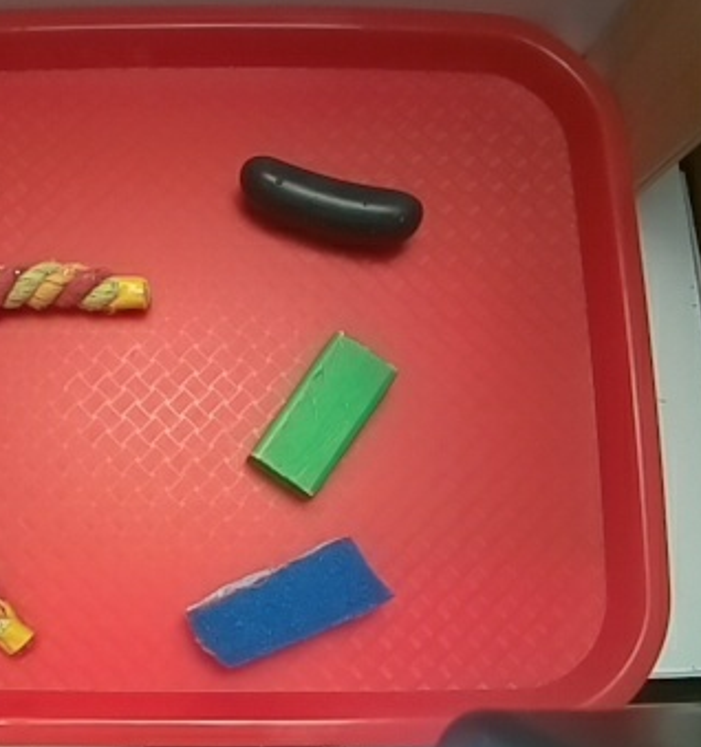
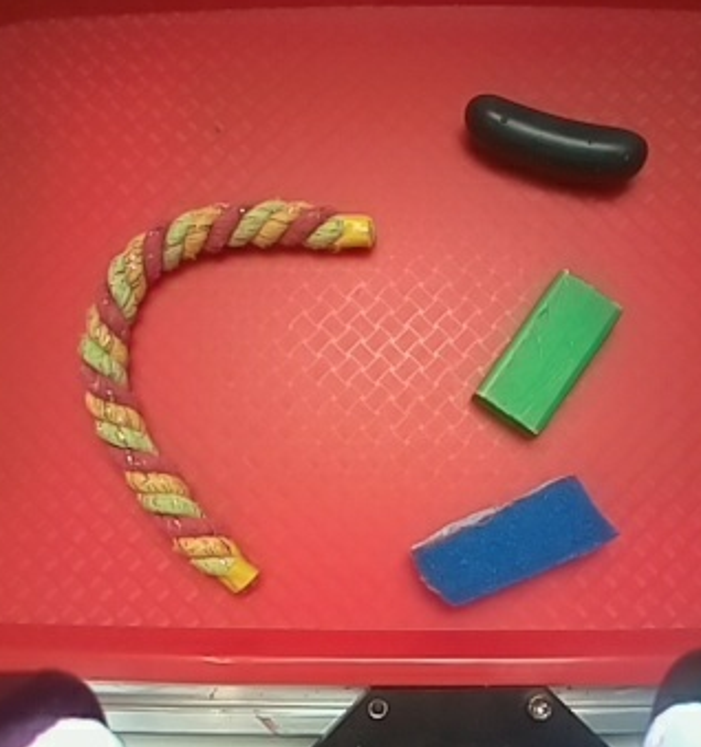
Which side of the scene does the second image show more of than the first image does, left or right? left
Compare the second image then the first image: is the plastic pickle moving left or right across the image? left
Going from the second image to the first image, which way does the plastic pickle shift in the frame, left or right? left
